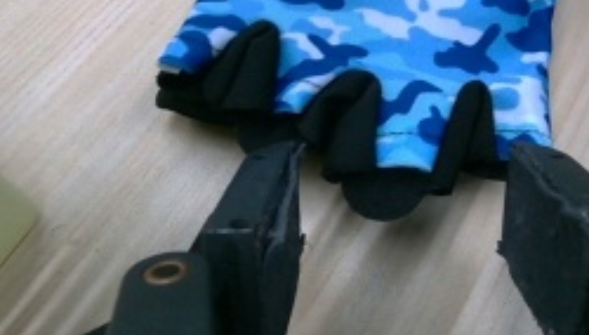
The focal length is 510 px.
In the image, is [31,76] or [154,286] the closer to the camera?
[154,286]

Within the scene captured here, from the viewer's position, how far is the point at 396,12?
13.6 centimetres

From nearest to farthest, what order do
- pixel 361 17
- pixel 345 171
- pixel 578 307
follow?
pixel 578 307, pixel 345 171, pixel 361 17

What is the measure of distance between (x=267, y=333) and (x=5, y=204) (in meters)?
0.072

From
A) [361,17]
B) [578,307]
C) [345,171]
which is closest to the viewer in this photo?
[578,307]

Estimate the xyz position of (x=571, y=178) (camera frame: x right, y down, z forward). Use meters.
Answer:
(0.043, 0.002, 0.074)

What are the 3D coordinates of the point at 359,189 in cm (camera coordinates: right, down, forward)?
(1.5, 0.5, 11.7)

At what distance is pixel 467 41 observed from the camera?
0.431 ft

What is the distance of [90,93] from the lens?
145 mm

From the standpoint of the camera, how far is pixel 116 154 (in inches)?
5.37

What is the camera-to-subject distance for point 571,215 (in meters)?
0.066

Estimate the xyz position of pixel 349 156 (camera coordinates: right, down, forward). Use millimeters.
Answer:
(13, -2, 116)

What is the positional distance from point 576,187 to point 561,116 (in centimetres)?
6.9

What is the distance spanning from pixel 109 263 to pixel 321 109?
2.37 inches

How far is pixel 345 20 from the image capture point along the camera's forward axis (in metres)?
0.136

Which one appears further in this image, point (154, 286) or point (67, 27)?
point (67, 27)

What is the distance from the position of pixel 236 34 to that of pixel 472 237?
3.02 inches

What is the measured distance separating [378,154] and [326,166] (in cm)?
1.2

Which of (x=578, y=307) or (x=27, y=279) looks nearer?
(x=578, y=307)

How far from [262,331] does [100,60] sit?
10.5 cm

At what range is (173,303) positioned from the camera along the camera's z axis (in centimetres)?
6.4

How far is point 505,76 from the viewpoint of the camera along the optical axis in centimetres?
12.6

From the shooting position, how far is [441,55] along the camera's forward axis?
13.0 cm
